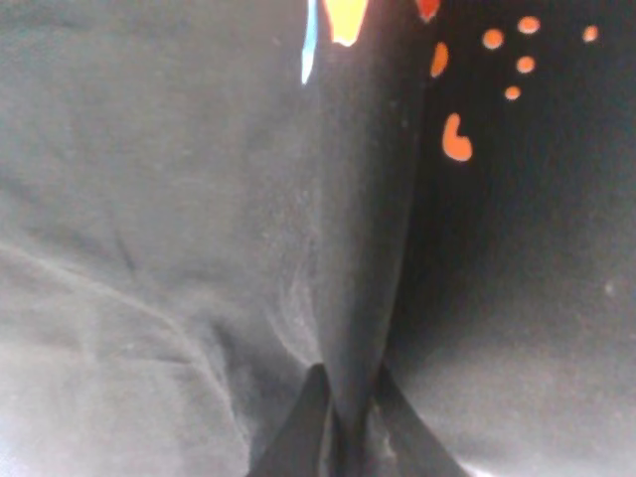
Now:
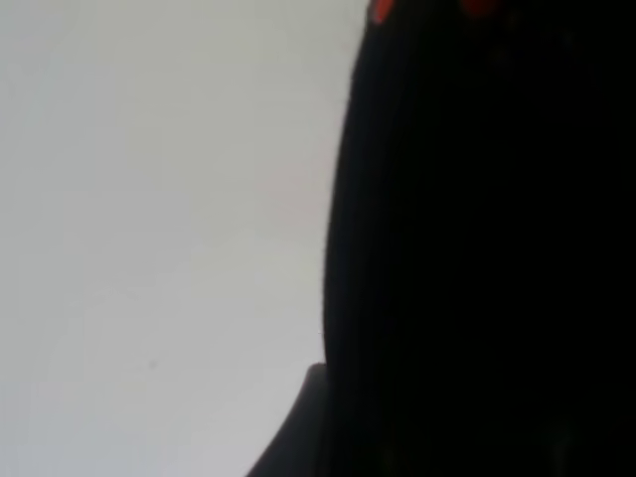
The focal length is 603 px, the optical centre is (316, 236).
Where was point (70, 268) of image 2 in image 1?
[52, 327]
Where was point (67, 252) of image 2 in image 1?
[46, 313]
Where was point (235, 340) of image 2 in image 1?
[205, 366]
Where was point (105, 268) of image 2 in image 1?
[82, 322]
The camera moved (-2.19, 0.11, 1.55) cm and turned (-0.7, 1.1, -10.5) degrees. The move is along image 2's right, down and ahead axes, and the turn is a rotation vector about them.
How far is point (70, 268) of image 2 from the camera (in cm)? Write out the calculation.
Match in image 1: (52, 327)
Lens distortion: small
With the camera's turn undone = (52, 327) rotated by (0.7, -1.1, 10.5) degrees = (27, 269)
Disparity in x = 27 − 70 = -43 px
Pixels from centre = 27 − 316 = -289 px
Depth = (focal length × move right − pixels from centre × move ahead) ÷ disparity = (603 × (-2.19) − (-289) × 1.55) ÷ (-43) = (-1320.57 − (-447.95)) ÷ (-43) = -872.62 ÷ (-43) = 20.3 cm
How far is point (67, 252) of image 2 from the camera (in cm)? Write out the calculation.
Match in image 1: (46, 313)
Lens distortion: small
With the camera's turn undone = (46, 313) rotated by (0.7, -1.1, 10.5) degrees = (23, 254)
Disparity in x = 23 − 67 = -44 px
Pixels from centre = 23 − 316 = -293 px
Depth = (focal length × move right − pixels from centre × move ahead) ÷ disparity = (603 × (-2.19) − (-293) × 1.55) ÷ (-44) = (-1320.57 − (-454.15)) ÷ (-44) = -866.42 ÷ (-44) = 19.7 cm
